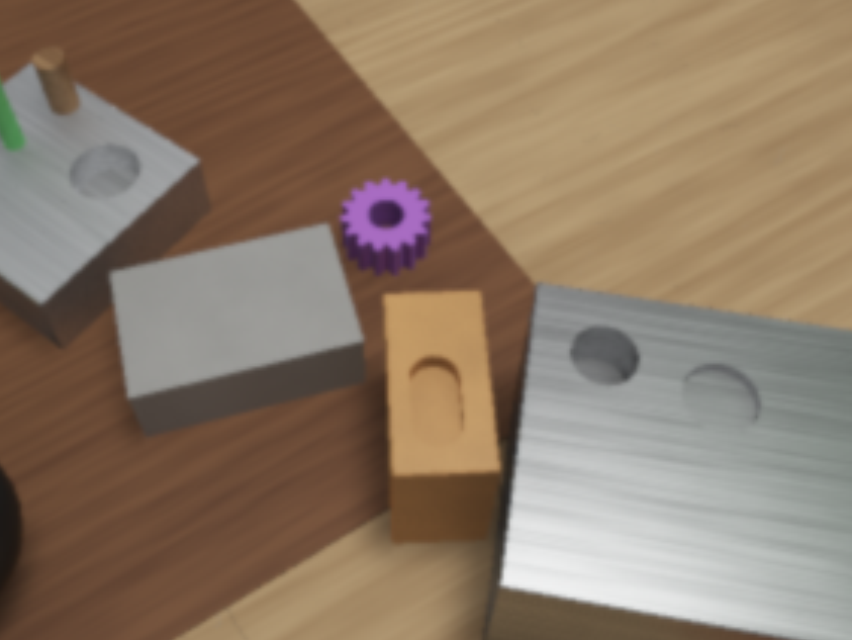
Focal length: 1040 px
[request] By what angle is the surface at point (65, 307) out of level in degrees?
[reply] 90
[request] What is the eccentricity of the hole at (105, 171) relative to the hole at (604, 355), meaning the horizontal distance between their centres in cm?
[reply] 20
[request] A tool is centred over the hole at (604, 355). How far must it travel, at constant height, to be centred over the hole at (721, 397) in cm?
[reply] 4
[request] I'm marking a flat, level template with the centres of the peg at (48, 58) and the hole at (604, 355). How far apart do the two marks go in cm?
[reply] 24
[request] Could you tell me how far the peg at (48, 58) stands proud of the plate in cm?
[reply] 3
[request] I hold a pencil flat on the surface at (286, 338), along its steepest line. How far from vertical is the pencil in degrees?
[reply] 90
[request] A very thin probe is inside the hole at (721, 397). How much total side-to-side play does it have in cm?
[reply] 2
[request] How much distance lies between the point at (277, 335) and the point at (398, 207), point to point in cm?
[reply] 8
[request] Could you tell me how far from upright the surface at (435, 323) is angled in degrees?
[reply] 90
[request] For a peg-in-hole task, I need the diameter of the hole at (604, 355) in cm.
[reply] 2
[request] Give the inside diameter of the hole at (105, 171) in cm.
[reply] 3
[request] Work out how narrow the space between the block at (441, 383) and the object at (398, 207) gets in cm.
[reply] 5
